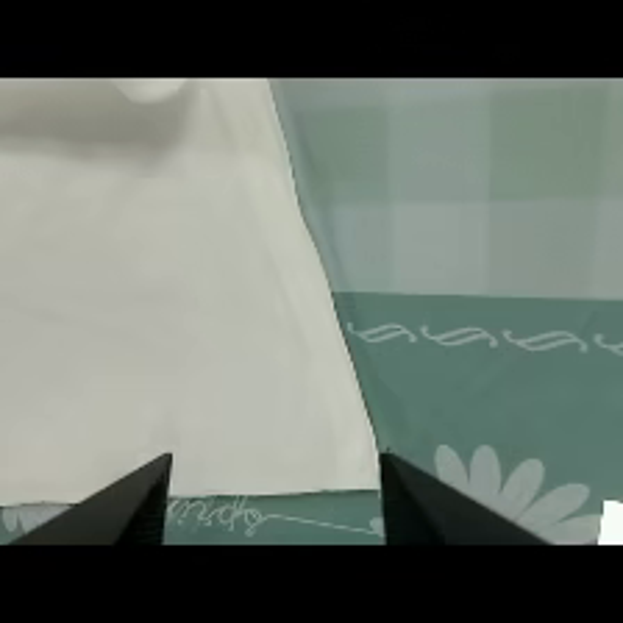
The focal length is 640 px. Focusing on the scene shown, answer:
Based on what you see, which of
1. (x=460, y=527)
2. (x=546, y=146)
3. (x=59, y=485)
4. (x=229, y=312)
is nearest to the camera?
(x=460, y=527)

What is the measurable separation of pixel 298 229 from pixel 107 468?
0.683 feet

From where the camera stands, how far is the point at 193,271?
330mm

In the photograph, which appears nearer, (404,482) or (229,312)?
(404,482)

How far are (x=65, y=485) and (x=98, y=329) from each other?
118 mm

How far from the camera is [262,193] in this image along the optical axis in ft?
0.974

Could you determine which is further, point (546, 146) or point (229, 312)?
point (229, 312)

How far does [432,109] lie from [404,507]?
0.540ft

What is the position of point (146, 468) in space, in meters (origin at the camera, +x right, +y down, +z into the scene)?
(-0.035, 0.034, 0.179)

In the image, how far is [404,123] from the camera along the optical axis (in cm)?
26.1

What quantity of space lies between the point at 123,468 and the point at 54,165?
0.185m

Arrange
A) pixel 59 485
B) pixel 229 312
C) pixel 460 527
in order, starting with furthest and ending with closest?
pixel 59 485 > pixel 229 312 > pixel 460 527

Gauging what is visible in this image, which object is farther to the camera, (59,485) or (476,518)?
(59,485)

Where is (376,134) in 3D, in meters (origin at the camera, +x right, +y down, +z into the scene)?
(0.045, -0.089, 0.267)

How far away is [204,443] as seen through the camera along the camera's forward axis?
36.9cm

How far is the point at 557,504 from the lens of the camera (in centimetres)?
29.9

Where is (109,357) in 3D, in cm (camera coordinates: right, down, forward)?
(-9.5, 0.6, 37.6)

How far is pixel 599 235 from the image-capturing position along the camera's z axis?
24.9cm

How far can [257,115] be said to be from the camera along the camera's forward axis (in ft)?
0.929

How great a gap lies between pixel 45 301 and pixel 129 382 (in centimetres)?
6.9

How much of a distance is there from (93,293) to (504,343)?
0.222 m

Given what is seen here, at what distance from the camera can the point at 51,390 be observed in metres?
0.403

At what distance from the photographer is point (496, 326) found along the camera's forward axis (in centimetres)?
27.9
